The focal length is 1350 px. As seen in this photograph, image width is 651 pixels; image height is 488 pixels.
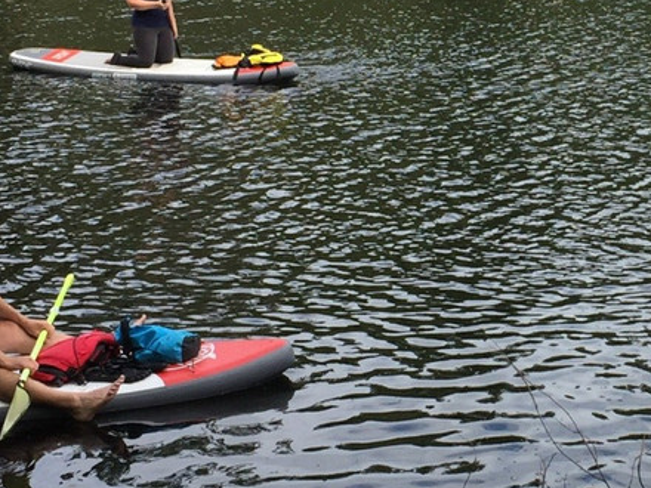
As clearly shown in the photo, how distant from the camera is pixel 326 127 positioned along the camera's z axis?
18.6 meters

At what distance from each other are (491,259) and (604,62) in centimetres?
948

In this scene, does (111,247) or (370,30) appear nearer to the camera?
(111,247)

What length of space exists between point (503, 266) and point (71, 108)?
9.06 metres

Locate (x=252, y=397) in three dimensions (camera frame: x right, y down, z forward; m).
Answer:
(-0.58, 1.21, 10.84)

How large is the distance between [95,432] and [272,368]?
1475 mm

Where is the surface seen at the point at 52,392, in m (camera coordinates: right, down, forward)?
(-2.04, 1.10, 10.16)

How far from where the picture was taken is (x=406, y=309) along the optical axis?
1238 centimetres

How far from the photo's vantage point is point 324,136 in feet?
59.7

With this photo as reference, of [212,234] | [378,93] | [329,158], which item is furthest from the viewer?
[378,93]

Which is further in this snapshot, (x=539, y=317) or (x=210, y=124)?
(x=210, y=124)

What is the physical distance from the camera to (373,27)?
25320 millimetres

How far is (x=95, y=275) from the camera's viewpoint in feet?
43.7

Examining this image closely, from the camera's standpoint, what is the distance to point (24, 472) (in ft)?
32.1

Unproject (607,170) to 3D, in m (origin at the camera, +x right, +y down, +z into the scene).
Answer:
(3.42, -0.89, 16.37)

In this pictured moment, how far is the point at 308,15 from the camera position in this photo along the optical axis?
87.5 ft

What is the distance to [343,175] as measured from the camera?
1647 cm

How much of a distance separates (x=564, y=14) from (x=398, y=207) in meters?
12.4

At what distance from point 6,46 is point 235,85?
18.5ft

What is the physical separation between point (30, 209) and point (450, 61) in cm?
929

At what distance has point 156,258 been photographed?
45.2 feet

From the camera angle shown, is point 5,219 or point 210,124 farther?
point 210,124

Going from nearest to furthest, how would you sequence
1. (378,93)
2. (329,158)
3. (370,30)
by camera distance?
(329,158), (378,93), (370,30)
